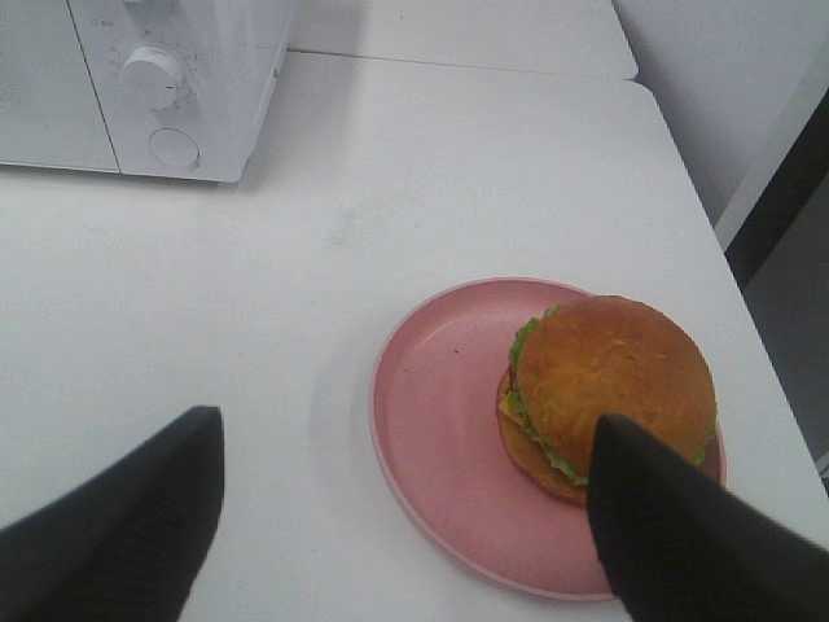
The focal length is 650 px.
Prompt: How much left-right adjustment before the fingers are lined up with the round pink plate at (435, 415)? Measure in cm.
Response: right 2 cm

Prompt: depth of the burger
Measure in cm.
Response: 31 cm

Prompt: With respect to the gripper, is the burger located on the left or on the right?
Response: right

Prompt: Report the distance the round pink plate lies ahead of the fingertips along the gripper's heading. Measure in cm.
Response: 24 cm

